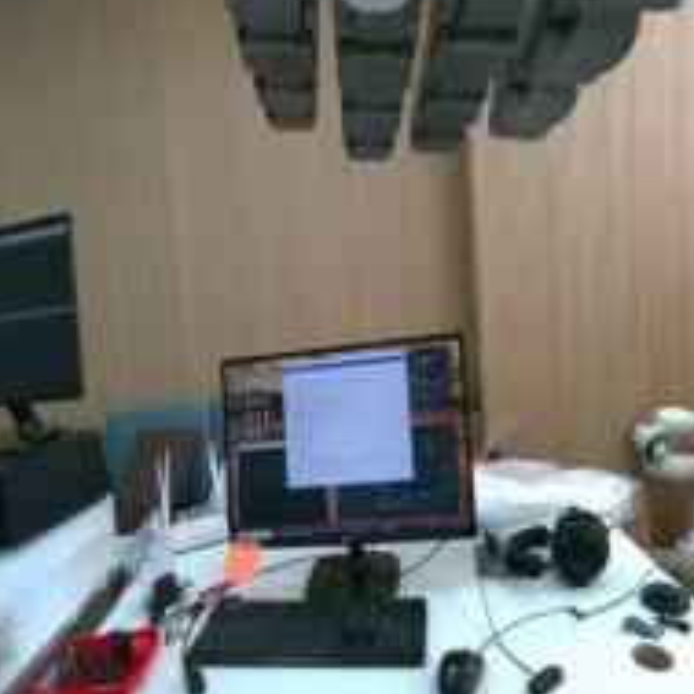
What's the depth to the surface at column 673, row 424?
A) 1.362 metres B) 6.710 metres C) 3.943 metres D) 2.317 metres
D)

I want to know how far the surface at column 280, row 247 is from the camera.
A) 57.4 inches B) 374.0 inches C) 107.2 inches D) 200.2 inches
C)

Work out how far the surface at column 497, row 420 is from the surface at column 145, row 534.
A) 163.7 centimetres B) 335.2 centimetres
A)

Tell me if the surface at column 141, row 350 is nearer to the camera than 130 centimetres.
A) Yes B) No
B)

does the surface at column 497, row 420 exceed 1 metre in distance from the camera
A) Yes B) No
A)

